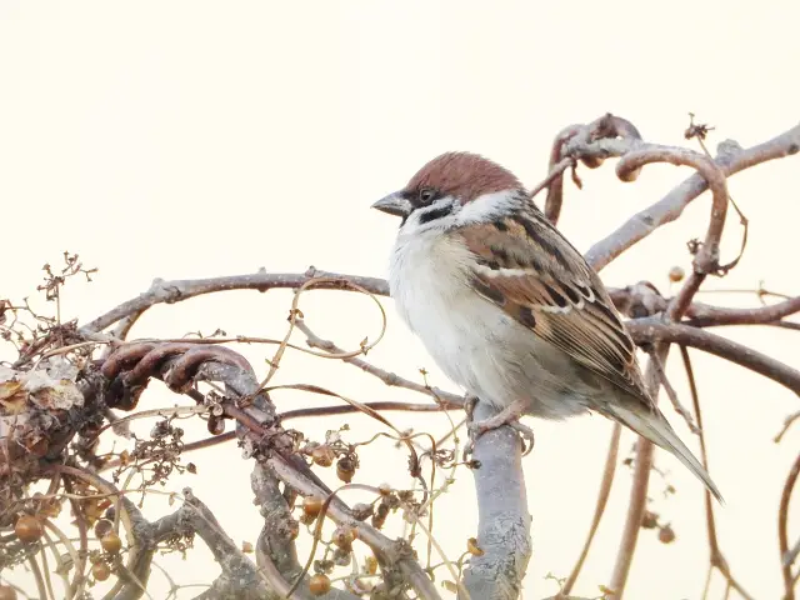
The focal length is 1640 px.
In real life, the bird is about 130mm long.
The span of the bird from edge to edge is 52mm.
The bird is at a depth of 475mm.
